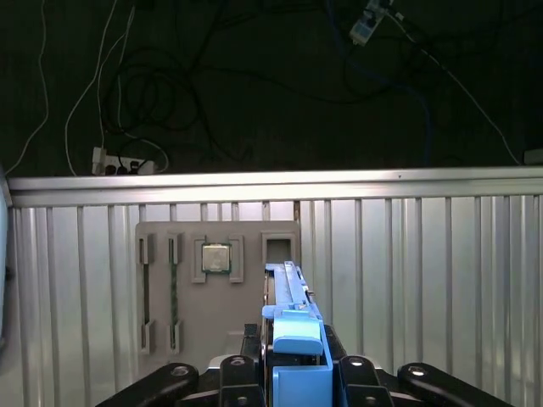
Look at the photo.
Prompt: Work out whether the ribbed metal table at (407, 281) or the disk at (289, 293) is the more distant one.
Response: ribbed metal table

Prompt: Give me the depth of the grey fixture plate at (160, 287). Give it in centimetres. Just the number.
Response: 42.0

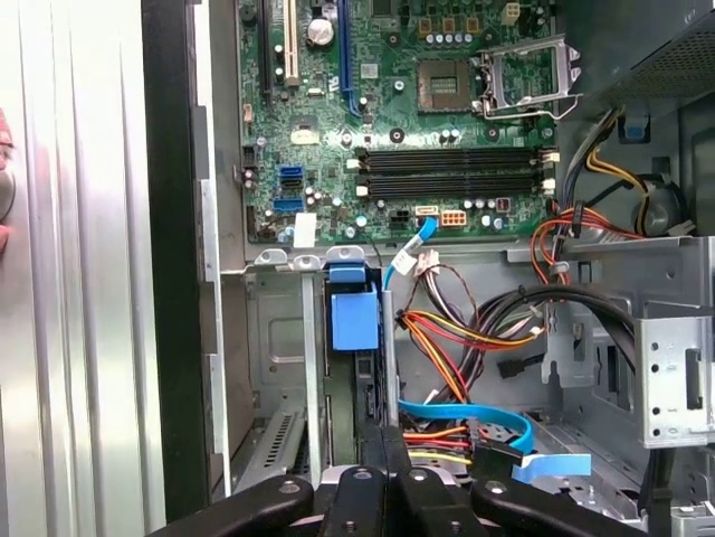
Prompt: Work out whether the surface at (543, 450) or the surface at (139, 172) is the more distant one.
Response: surface at (139, 172)

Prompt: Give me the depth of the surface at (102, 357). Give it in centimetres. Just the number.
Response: 35.9

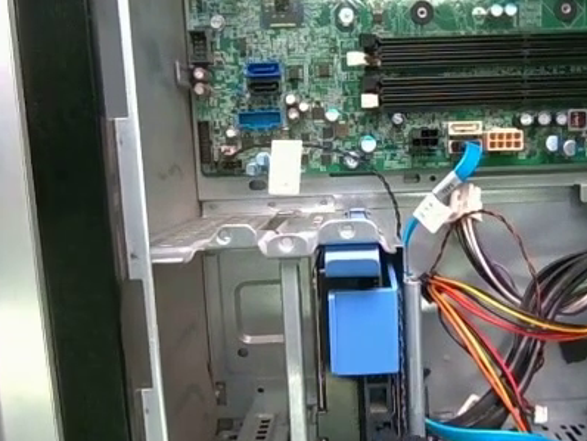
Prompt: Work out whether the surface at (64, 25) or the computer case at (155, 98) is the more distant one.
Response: computer case at (155, 98)

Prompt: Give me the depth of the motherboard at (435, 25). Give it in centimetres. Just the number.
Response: 29.7

